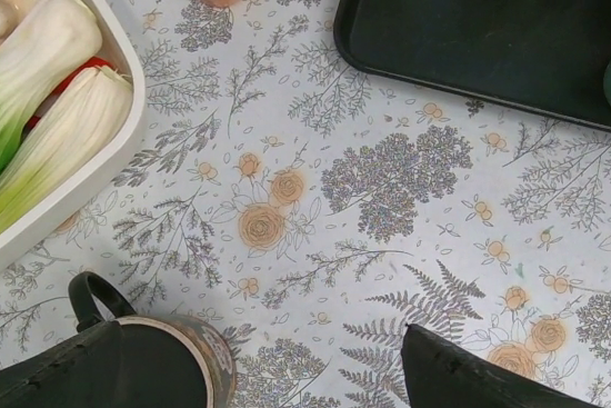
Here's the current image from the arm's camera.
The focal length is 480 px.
Keeping the gripper fixed, which way in the image must the black tray near <513, 52> be moved to line up with it: left or right?
Left
For a robot that picked up the dark mug near <173, 394>, which way would it carry it to reach the black tray near <513, 52>, left or right in the frame?
Right
Take the black tray near <513, 52> as the reference point: in the frame, is the dark mug near <173, 394> up or down from it?
Down
